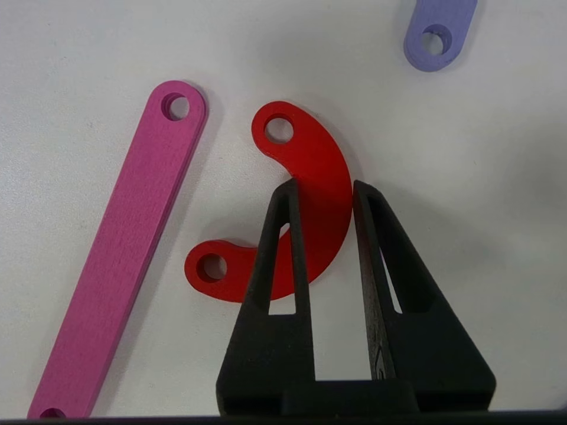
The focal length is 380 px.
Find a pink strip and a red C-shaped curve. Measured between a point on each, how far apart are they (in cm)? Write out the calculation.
Pink strip: at (155, 166), depth ~ 12.2 cm
Red C-shaped curve: at (310, 157), depth ~ 12.4 cm
Offset in the image plane ~ 5.0 cm
Depth offset = 12.4 - 12.2 = 0.2 cm
Straight-line distance = sqrt(offset in the image plane**2 + depth offset**2) = sqrt(5.0**2 + 0.2**2) = 5.0 cm
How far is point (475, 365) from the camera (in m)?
0.066
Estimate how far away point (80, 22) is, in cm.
12.5
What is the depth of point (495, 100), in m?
0.131
